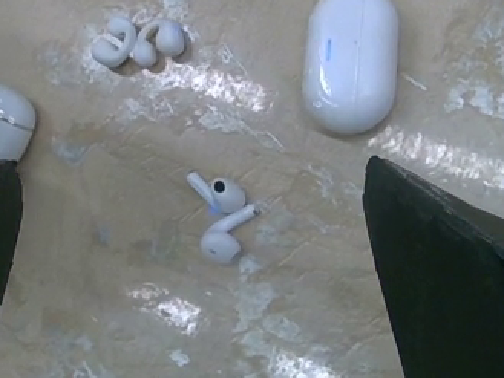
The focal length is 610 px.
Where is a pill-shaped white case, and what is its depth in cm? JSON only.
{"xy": [353, 57], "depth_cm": 25.6}
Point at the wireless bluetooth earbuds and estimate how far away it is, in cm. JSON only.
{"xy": [219, 245], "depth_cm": 27.1}
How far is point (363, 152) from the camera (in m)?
0.270
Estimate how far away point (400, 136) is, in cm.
26.6
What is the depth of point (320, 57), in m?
0.262
